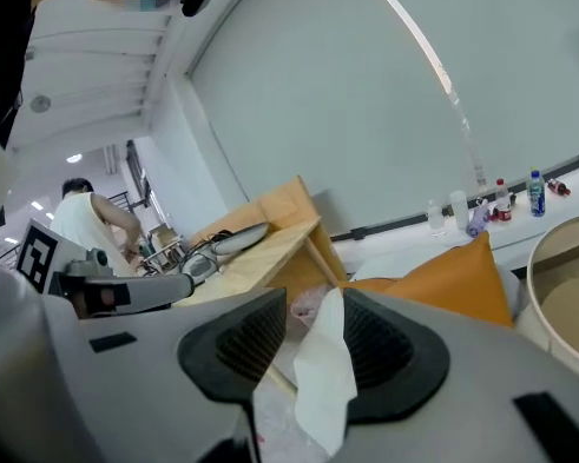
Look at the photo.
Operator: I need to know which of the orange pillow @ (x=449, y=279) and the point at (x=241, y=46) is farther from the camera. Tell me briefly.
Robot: I'd go with the point at (x=241, y=46).
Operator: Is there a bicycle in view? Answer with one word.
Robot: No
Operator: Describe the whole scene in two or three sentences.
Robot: The view is tilted and shows a bright room with white walls, a large pale panel and a wooden table. An orange cushion-like object lies beyond the gripper, and several bottles stand on a white ledge behind it. On the left, a person in a light sleeveless top is facing away near some equipment.
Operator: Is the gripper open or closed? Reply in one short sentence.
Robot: The gripper looks almost closed, with a narrow gap between its fingers.
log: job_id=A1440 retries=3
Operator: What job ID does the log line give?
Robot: A1440
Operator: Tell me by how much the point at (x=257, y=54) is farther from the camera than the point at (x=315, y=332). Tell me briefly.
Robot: Depth difference is 20.5 cm.
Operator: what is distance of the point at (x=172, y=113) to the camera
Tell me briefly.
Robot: It's about 148.1 cm away.
